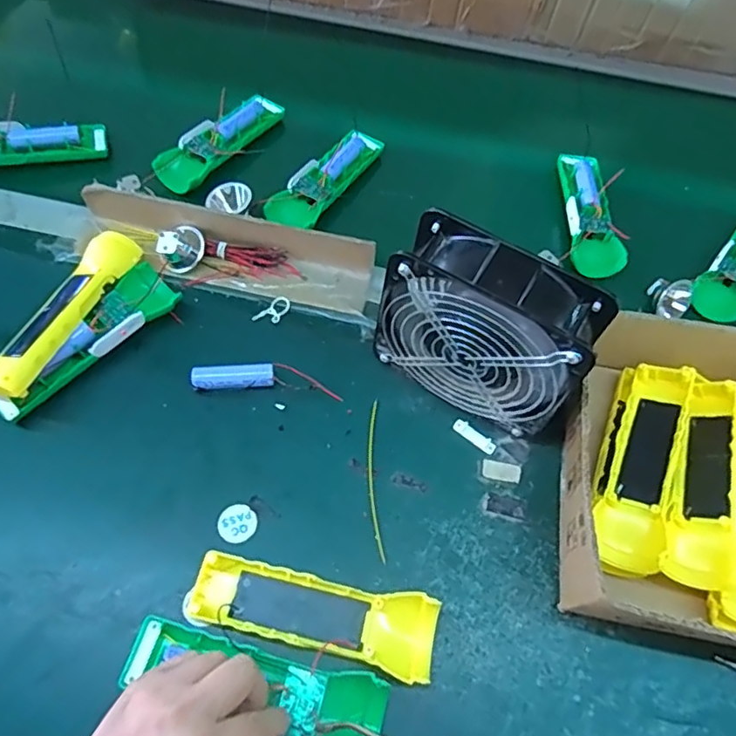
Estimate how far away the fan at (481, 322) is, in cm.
45.0
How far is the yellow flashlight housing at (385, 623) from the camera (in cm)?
40.1
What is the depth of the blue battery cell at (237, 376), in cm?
49.1
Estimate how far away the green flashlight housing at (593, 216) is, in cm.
62.2
